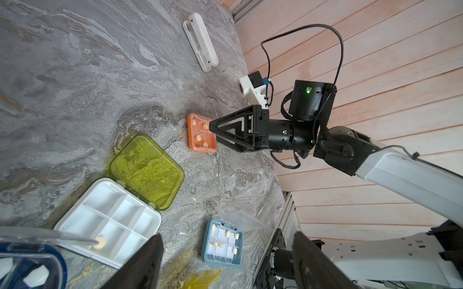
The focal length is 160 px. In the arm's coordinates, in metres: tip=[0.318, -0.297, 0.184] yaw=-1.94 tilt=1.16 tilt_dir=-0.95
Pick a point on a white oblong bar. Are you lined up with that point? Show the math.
White oblong bar: pixel (200, 41)
Going straight down, the gripper lands at: (122, 231)
Gap right in the picture ≈ 0.067 m
Gap up in the picture ≈ 0.349 m
Picture right, in the arm's axes = (cos(yaw), sin(yaw)) = (cos(-1.94), sin(-1.94)) = (-0.361, -0.933)
Picture up, in the arm's axes = (-sin(yaw), cos(yaw)) = (0.933, -0.361)
Move = gap right × picture right + gap up × picture up = 0.067 × (-0.361, -0.933) + 0.349 × (0.933, -0.361) = (0.301, -0.189) m
Target = tip + move = (0.318, -0.297) + (0.301, -0.189) = (0.619, -0.486) m
Distance to move = √(0.301² + (-0.189)²) = 0.355 m
Lined up (within 0.02 m)? 0.355 ≥ 0.02, so no
